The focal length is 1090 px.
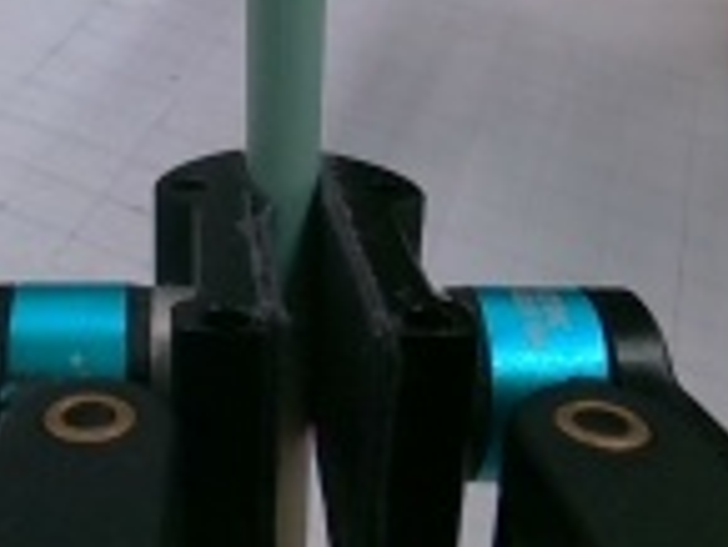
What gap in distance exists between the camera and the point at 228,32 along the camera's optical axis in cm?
39.5

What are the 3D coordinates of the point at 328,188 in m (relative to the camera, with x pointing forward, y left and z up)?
(0.098, 0.003, 0.008)

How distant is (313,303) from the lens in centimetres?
9.8

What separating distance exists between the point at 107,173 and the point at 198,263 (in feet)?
0.814

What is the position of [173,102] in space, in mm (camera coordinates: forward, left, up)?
(356, 64, 57)

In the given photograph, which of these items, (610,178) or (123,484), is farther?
(610,178)

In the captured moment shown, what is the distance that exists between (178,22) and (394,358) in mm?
334

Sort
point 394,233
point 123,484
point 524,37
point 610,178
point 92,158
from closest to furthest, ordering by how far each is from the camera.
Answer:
1. point 123,484
2. point 394,233
3. point 92,158
4. point 610,178
5. point 524,37

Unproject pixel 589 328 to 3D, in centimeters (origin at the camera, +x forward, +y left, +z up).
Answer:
(8.5, -1.6, -0.4)

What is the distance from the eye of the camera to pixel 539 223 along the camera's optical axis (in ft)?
1.168

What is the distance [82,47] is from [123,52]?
0.014 metres

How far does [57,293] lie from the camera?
0.083 m

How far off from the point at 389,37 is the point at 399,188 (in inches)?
12.81

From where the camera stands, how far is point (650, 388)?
0.083 meters

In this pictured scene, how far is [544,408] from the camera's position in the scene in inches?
2.97

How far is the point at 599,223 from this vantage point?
363 mm

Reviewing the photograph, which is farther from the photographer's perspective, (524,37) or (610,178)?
(524,37)

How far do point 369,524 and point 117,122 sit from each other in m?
0.279

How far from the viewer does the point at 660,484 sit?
0.228ft

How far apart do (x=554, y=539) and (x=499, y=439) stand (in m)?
0.014

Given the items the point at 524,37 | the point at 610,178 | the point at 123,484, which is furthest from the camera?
the point at 524,37

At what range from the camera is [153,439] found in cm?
6.8

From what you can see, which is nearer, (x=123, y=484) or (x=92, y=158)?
(x=123, y=484)
